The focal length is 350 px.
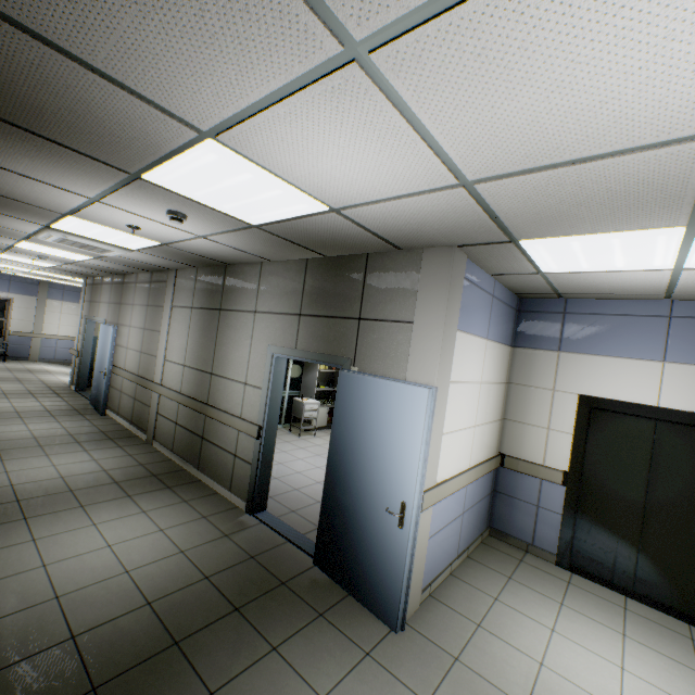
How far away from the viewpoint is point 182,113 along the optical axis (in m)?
1.65

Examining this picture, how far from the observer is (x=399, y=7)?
3.29 ft

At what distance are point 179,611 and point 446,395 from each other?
2.85m

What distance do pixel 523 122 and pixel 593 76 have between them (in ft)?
0.90

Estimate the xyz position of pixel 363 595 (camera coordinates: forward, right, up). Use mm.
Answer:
(3111, 141, -2222)

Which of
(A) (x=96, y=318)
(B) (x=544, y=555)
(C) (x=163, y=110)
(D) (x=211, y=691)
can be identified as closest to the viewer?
(C) (x=163, y=110)

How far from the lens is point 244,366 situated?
4844mm

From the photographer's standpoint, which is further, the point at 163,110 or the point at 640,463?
the point at 640,463

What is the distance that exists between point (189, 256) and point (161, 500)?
132 inches

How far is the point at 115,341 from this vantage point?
777 centimetres

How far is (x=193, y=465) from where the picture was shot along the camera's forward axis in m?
5.48

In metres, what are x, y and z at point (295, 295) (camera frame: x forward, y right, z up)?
(4.29, -0.64, 0.64)

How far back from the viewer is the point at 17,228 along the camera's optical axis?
15.6 ft

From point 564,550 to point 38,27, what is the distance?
5.98m

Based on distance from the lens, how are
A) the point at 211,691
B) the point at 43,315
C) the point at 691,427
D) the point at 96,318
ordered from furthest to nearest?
the point at 43,315 → the point at 96,318 → the point at 691,427 → the point at 211,691

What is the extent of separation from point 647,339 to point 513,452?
204cm

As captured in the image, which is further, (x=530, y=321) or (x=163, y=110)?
(x=530, y=321)

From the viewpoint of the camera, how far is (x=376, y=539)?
3.07 metres

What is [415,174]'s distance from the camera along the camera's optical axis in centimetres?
191

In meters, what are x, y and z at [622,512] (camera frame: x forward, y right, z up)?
(4.00, 3.17, -1.89)

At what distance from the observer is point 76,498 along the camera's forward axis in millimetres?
4266

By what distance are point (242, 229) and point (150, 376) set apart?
4749 mm

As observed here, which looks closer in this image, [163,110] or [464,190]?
[163,110]
